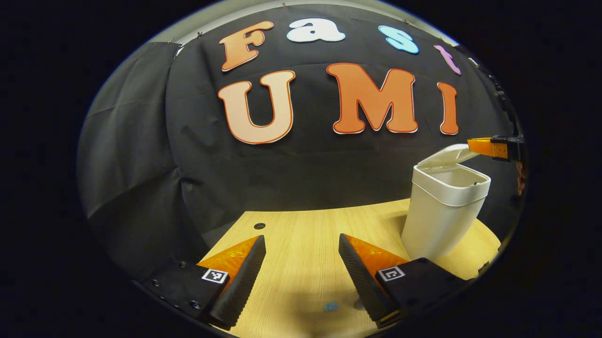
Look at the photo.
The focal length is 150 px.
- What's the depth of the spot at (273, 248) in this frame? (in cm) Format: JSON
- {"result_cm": 44.3}
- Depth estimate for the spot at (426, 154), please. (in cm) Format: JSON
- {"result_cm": 49.5}
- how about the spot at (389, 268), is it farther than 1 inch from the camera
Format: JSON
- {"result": true}
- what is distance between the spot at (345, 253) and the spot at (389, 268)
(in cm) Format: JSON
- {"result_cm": 5.6}
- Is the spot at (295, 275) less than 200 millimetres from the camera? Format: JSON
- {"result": false}
